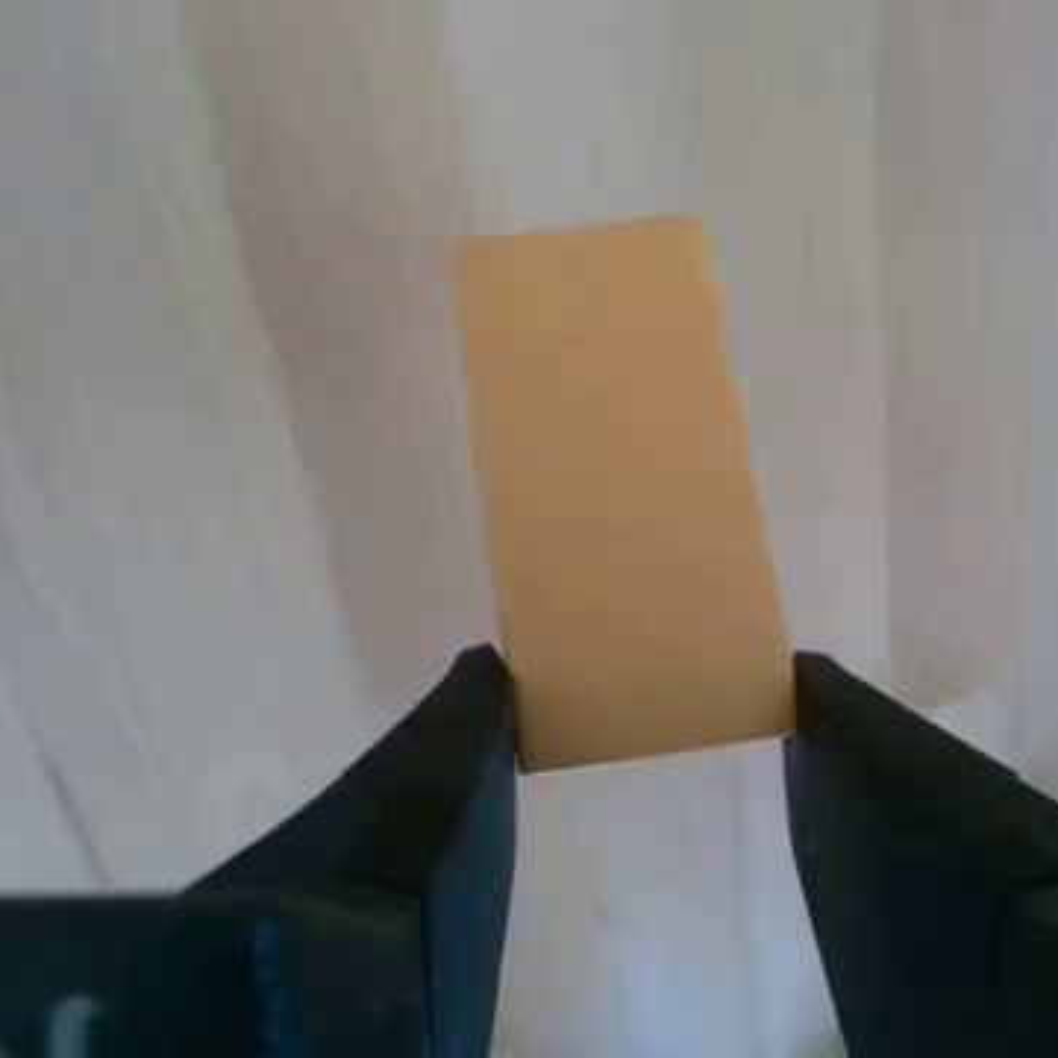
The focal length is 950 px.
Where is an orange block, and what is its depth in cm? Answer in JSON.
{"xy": [624, 515], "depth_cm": 10.3}
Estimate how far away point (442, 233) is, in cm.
18.8
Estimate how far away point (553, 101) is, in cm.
18.5
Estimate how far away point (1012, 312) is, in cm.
23.7
